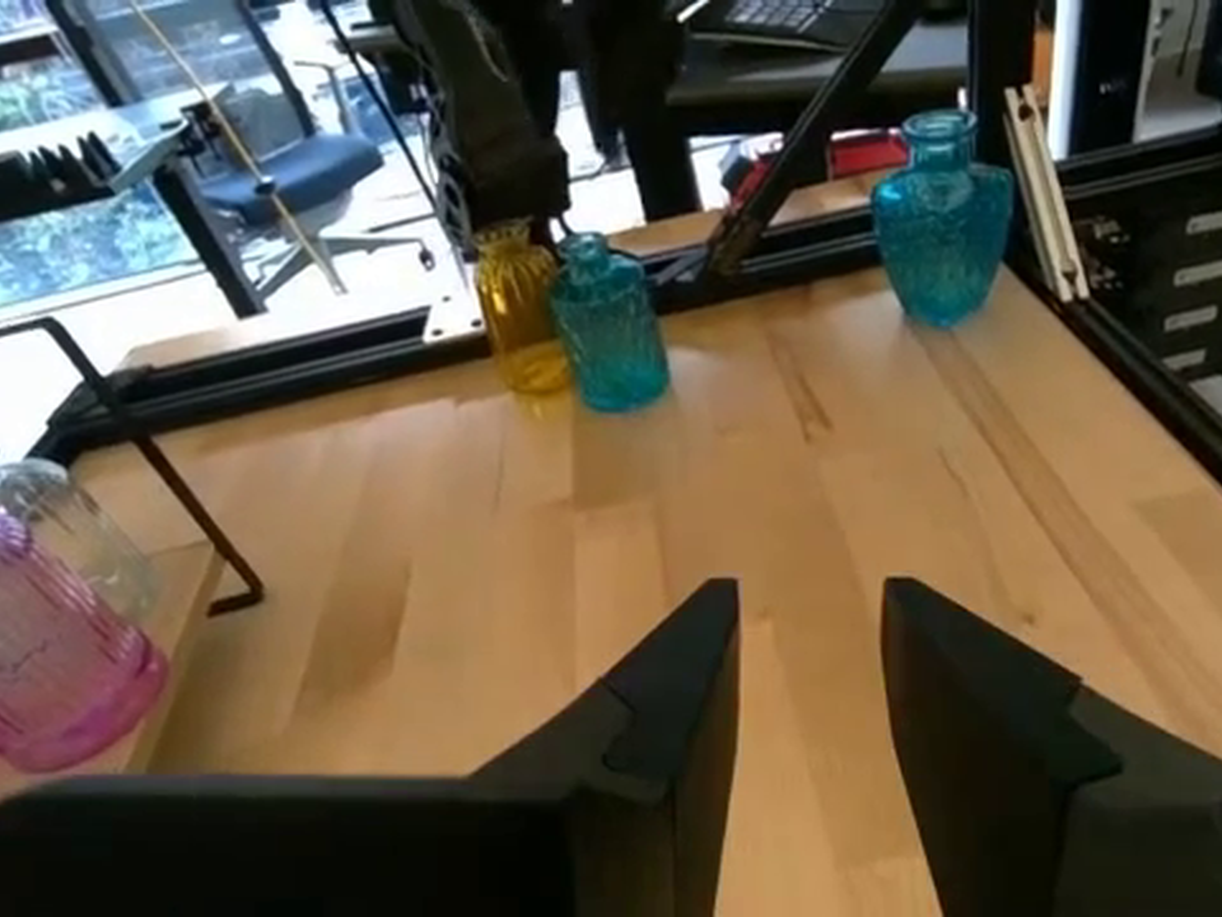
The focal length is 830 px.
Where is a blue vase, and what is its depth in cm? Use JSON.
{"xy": [940, 205], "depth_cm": 50.0}
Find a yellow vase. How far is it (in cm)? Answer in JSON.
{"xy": [515, 268], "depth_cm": 52.4}
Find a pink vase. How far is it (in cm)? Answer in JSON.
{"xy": [29, 661], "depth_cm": 31.1}
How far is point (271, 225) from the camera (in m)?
2.244
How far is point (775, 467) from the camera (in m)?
0.471
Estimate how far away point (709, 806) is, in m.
0.074
